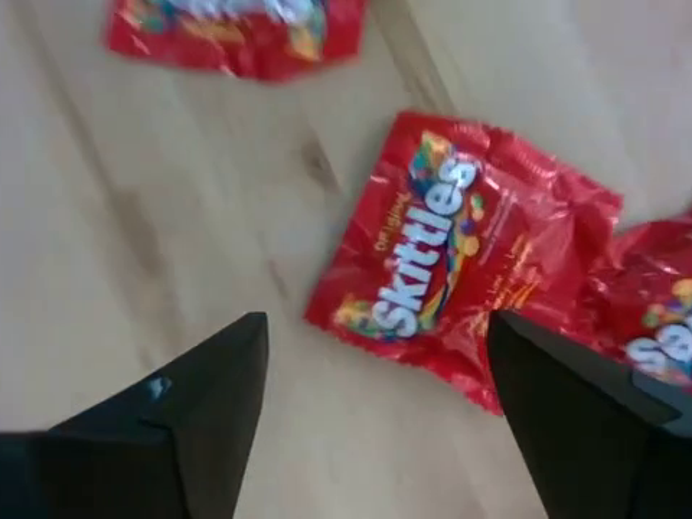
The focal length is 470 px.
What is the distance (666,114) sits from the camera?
0.476 ft

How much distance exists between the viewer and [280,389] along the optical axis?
0.520ft

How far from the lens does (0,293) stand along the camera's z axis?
16.5cm

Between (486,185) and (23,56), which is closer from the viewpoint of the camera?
(486,185)

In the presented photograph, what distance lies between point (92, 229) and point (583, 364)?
15.4cm

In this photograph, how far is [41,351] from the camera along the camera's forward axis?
0.540ft

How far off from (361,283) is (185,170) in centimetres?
7.1

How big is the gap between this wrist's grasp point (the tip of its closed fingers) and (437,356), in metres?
0.043

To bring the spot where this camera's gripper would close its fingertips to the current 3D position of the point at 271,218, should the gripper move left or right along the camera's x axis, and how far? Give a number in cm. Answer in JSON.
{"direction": "left", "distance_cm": 3.5}

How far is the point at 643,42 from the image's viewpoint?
145 mm

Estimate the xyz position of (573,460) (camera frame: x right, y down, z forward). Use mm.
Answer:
(37, 32, 75)

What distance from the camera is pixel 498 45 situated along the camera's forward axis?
148mm

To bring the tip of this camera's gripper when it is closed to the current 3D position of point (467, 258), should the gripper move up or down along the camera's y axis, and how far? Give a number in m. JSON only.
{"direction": "up", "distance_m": 0.018}

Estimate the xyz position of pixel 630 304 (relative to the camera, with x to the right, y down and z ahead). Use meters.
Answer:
(0.086, 0.014, 0.140)

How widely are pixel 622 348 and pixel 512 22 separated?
0.107 metres

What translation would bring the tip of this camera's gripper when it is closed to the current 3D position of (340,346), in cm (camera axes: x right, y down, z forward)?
(-1.2, 1.1, 4.7)

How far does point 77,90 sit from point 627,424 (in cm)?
18.1

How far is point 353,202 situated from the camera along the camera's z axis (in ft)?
0.505

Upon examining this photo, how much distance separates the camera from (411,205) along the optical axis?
0.464 ft

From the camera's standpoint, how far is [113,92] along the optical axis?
0.158 metres

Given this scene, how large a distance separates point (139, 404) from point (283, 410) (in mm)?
99

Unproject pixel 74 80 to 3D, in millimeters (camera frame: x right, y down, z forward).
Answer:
(-93, -62, 159)

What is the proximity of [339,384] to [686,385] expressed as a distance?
10.5 cm
